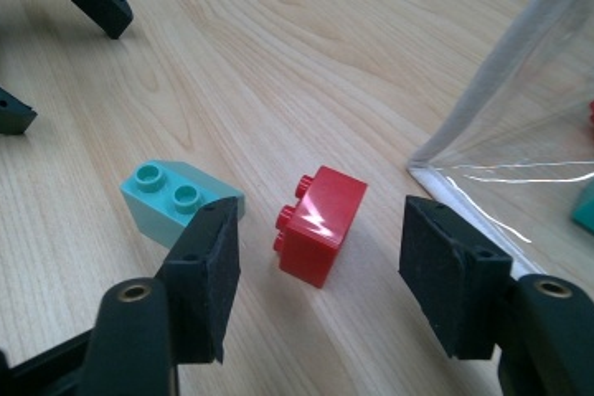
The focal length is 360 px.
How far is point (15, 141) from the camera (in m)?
0.166
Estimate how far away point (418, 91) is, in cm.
22.1
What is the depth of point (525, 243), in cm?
16.1
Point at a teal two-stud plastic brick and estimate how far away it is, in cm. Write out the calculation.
Pixel: (167, 188)
Opposite edges: (133, 215), (218, 179)
Size in pixels = √((218 − 133)² + (215 − 179)²) = 92 px
Real size ≈ 3.4 cm
Distance = focal length × real size / size in pixels = 360 × 3.4 / 92 = 13.3 cm
